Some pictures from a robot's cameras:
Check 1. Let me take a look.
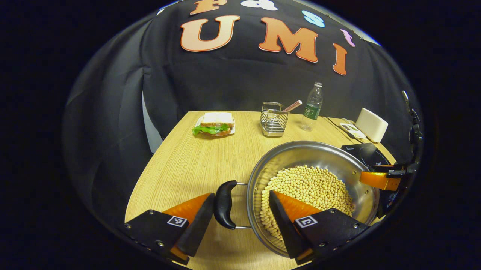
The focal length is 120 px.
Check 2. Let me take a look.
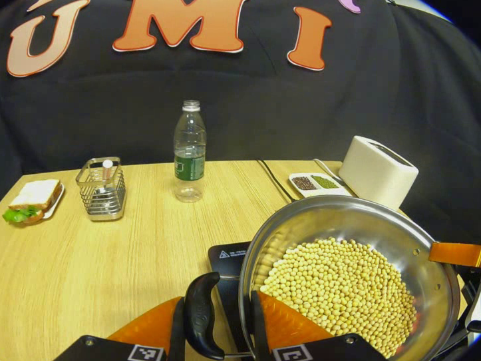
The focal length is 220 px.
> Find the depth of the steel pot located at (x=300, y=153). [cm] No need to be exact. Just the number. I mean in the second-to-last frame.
24
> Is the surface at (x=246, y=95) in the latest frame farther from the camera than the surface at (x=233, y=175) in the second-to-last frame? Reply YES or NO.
YES
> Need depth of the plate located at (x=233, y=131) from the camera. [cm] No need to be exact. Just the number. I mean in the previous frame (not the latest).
38
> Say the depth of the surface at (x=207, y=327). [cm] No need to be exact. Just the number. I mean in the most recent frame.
9
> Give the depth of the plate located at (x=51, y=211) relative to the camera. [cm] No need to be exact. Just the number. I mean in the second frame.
31
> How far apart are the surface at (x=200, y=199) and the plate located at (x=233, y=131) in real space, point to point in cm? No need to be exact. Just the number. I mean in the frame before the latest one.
28
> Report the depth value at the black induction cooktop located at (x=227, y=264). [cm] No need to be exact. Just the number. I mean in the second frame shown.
25
